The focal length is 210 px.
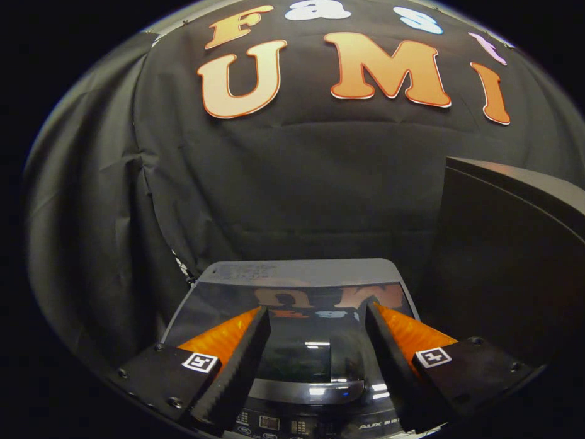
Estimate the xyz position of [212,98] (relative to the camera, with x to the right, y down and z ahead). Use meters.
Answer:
(-0.274, -0.449, 0.524)

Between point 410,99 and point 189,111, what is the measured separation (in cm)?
70.3

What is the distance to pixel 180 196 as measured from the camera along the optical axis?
0.685 meters

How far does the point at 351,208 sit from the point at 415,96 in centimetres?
44.2

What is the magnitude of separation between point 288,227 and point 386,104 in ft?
1.736

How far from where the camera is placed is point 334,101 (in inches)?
18.47

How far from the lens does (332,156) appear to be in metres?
0.542

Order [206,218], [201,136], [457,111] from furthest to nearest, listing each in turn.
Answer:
[206,218], [201,136], [457,111]

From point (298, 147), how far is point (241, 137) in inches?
7.14

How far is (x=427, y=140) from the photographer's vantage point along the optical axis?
1.499 ft

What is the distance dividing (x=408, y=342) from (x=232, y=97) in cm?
71.7

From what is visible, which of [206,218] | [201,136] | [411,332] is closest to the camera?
[411,332]

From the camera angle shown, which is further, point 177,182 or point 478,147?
point 177,182

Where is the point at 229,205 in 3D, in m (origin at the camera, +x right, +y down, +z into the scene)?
(-0.214, -0.055, 0.678)

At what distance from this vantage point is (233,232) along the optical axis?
28.57 inches

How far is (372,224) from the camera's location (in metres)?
0.605

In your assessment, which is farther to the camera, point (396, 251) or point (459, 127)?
point (396, 251)

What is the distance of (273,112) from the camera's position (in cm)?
51.6

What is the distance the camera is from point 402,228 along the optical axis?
592 mm

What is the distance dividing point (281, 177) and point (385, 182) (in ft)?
0.996

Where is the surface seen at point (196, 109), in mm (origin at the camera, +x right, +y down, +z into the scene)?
(-342, -428, 554)

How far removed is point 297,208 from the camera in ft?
2.074

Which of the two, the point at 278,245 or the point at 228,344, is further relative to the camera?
the point at 278,245
